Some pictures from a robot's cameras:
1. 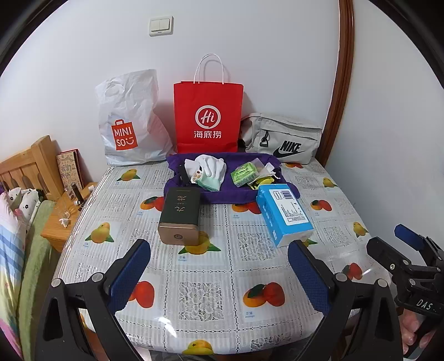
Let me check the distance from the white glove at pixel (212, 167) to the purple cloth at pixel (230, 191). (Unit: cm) About 11.9 cm, straight-line.
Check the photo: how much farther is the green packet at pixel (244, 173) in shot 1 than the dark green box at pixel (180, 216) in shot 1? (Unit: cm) Just about 15.5 cm.
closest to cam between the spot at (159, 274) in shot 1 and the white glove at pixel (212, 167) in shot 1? The spot at (159, 274) in shot 1 is nearer the lens.
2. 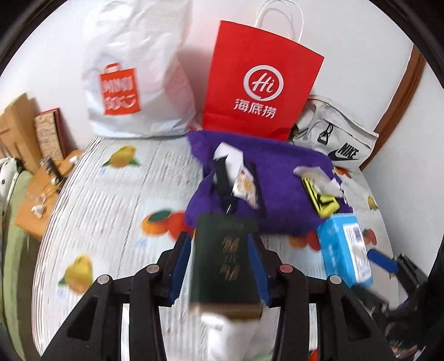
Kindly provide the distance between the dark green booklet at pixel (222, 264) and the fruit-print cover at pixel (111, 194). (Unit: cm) Roughly 22.0 cm.
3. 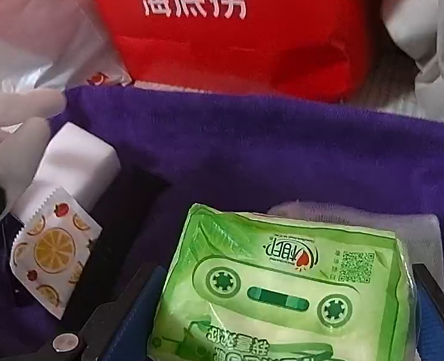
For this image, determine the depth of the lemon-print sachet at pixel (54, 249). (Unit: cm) Its depth is about 21.3 cm.
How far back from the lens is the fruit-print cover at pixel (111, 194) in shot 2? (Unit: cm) Maybe 25.3 cm.
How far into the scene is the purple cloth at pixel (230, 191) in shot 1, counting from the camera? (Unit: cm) About 43.4 cm from the camera.
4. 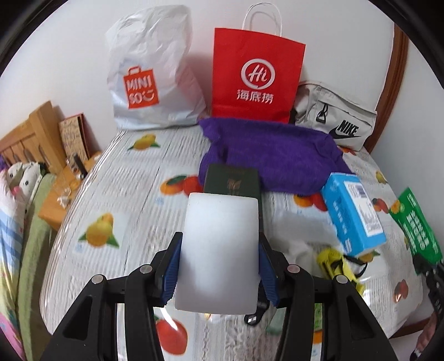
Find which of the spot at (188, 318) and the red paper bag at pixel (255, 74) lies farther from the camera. It would be the red paper bag at pixel (255, 74).
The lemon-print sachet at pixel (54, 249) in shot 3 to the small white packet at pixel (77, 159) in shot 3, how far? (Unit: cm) 6.4 cm or so.
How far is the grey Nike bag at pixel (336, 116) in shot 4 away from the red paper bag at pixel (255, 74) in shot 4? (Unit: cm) About 27.2 cm, straight-line.
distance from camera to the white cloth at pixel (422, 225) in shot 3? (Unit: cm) 16.0 cm.
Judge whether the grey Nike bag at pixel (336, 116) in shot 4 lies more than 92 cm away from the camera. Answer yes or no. no
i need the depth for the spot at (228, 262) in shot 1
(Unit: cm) The depth is 32.7 cm.
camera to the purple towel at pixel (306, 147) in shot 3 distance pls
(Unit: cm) 23.3 cm.
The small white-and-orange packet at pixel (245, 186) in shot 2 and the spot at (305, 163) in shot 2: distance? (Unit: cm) 22.7 cm
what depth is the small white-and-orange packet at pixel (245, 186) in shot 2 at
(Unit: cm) The small white-and-orange packet at pixel (245, 186) in shot 2 sits about 28.6 cm away.
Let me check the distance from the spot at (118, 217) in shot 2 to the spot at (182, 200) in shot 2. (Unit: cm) approx 11.2 cm
